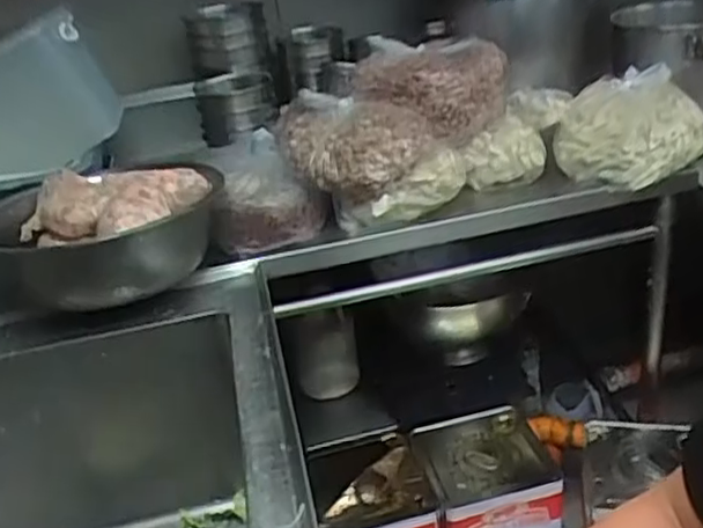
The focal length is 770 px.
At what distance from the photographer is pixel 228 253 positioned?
119.8 centimetres

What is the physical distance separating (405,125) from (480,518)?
70.2cm

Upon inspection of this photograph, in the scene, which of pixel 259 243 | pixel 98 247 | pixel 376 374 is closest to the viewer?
pixel 98 247

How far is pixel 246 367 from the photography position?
974 mm

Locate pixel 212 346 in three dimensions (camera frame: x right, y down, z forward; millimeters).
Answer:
(-212, 126, 1171)

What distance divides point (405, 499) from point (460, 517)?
0.102 m

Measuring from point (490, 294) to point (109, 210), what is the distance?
0.734 m

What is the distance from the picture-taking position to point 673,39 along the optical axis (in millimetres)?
1515

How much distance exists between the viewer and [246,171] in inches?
50.41

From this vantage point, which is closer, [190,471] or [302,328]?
[190,471]

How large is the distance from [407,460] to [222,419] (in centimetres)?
39.3

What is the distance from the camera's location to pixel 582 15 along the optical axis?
154.8 cm

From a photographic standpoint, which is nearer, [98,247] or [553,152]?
[98,247]

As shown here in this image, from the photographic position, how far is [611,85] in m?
1.426

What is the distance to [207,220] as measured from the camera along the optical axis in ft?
3.771

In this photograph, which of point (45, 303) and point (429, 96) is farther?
point (429, 96)

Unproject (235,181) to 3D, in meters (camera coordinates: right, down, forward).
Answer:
(-0.189, -0.135, 1.252)

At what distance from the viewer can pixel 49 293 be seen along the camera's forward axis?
107.1 cm

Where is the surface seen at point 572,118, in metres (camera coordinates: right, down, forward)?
(0.401, -0.263, 1.383)

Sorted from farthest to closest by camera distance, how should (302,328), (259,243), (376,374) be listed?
(376,374) > (302,328) > (259,243)

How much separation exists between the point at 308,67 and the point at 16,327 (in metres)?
0.796

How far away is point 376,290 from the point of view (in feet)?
4.343

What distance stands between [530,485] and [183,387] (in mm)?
648
